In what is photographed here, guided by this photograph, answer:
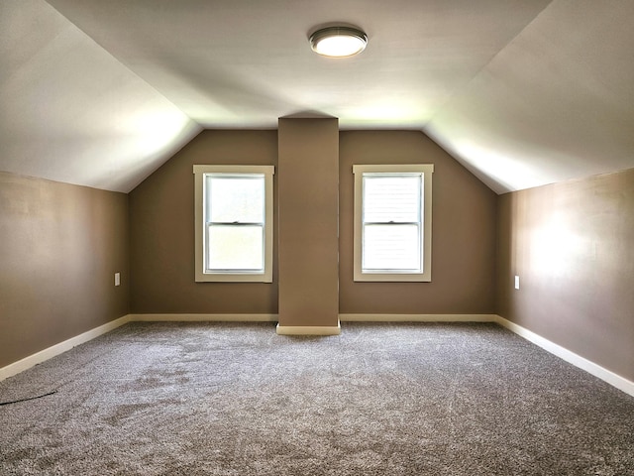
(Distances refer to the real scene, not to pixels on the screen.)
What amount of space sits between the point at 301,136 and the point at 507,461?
3238 mm

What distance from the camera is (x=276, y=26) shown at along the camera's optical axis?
7.43 feet

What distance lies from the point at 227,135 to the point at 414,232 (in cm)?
254

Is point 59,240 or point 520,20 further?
point 59,240

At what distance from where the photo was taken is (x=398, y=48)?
2.52 meters

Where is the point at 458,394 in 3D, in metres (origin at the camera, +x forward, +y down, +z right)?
(2.55, 1.04, 0.94)

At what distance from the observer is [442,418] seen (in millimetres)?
2211

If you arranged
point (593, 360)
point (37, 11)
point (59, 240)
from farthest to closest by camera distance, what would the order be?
point (59, 240) > point (593, 360) > point (37, 11)

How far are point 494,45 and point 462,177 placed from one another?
2301 millimetres

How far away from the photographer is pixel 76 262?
3.69 meters

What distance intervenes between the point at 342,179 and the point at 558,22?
280 cm

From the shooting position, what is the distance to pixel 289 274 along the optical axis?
4.04 meters

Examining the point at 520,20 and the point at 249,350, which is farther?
the point at 249,350

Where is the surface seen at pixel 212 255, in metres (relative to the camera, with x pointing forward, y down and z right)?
(4.68, 0.21, -1.27)

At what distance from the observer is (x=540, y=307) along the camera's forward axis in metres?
3.70

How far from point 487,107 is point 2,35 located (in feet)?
10.6

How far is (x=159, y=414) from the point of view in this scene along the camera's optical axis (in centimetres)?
227

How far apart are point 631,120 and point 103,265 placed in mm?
4630

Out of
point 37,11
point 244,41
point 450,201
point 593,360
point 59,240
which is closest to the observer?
point 37,11

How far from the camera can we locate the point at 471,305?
4.61 m

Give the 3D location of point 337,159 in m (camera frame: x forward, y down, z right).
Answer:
(4.04, -0.83, 0.21)

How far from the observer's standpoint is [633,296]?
2600mm

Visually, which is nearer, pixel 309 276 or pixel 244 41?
pixel 244 41
